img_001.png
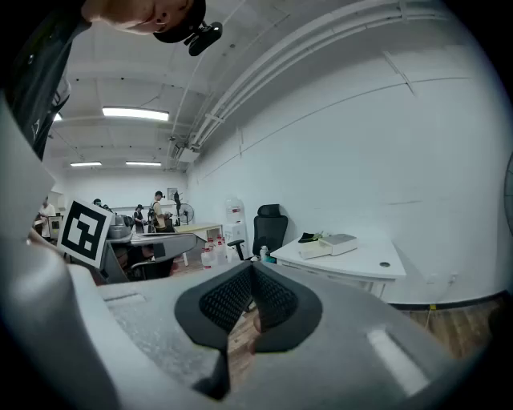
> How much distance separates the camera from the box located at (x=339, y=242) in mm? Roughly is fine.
From the viewpoint of this photo, the box located at (x=339, y=242) is 840 millimeters away.
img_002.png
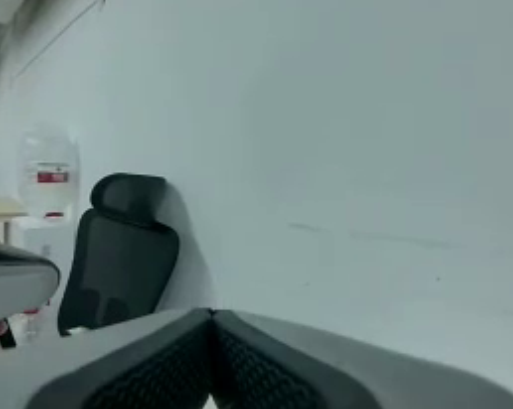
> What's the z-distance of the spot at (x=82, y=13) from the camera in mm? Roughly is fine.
Along the camera's viewing axis, the spot at (x=82, y=13) is 1432 millimeters out.
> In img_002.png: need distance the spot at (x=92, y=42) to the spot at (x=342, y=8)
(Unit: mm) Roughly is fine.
From the spot at (x=92, y=42) to the spot at (x=342, y=8) it is 1372 millimeters.
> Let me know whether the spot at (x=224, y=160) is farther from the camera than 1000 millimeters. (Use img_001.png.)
Yes.
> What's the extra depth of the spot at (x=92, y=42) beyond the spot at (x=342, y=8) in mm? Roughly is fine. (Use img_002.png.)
Subtracting the depth of the spot at (x=342, y=8) from that of the spot at (x=92, y=42) gives 715 millimeters.
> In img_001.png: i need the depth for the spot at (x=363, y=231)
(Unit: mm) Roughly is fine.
Measured from the camera, the spot at (x=363, y=231) is 921 millimeters away.
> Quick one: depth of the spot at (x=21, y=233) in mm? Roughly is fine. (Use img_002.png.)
The spot at (x=21, y=233) sits 1234 millimeters from the camera.
